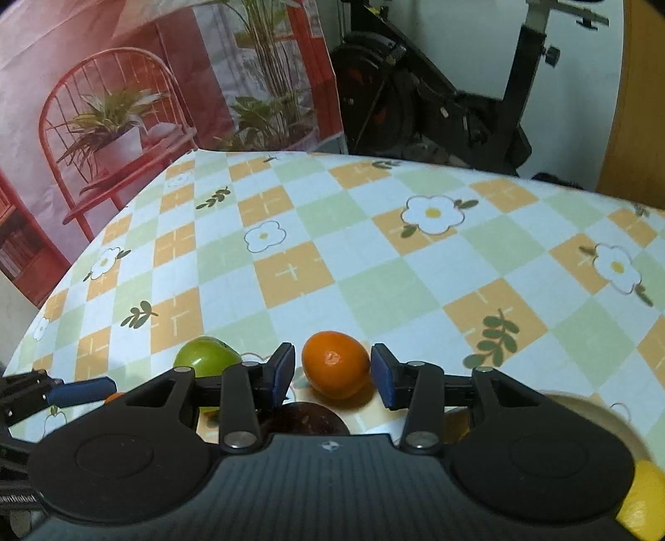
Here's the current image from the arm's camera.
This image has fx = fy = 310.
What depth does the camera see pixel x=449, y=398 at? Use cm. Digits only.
8.6
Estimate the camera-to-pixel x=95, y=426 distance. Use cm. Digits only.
4.7
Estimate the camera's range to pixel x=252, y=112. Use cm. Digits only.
83.5
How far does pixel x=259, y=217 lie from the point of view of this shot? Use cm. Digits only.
31.1
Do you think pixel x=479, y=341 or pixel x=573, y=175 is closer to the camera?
pixel x=479, y=341
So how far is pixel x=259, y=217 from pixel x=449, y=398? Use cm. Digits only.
26.8
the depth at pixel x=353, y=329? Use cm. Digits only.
20.6
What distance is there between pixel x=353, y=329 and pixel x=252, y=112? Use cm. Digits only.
86.0
